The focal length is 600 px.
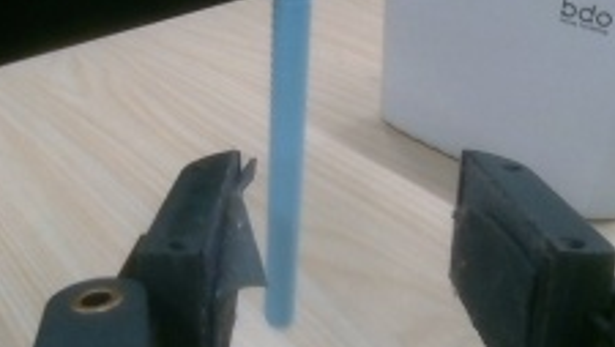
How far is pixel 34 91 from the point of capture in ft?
1.24

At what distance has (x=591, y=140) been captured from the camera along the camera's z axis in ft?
0.82

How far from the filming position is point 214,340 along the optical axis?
7.6 centimetres

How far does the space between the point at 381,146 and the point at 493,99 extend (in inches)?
2.76

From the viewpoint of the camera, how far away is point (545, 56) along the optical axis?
24.9 centimetres

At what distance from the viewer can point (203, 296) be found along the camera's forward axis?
0.233 ft

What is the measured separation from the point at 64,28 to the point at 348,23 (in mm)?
304

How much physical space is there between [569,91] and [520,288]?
19.5 centimetres

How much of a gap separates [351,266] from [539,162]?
0.334ft

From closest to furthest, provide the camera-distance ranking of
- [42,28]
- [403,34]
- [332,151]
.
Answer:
[403,34] → [332,151] → [42,28]

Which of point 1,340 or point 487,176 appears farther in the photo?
point 1,340

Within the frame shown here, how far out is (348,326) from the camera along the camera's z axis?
8.88 inches

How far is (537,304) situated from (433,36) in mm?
232

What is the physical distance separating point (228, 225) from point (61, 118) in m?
0.30

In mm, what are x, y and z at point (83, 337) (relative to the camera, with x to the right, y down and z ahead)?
(-23, 17, 60)

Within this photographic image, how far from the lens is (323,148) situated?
0.33 m

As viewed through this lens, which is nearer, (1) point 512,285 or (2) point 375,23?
(1) point 512,285

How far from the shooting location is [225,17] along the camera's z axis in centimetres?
48.7

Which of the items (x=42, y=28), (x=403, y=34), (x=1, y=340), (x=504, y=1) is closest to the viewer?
(x=1, y=340)

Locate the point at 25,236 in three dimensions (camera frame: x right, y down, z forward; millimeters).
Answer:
(-127, 28, 266)

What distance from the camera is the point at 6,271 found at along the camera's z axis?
247mm

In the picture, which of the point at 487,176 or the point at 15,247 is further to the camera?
the point at 15,247

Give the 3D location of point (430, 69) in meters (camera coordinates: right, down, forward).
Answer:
(0.062, -0.052, 0.299)
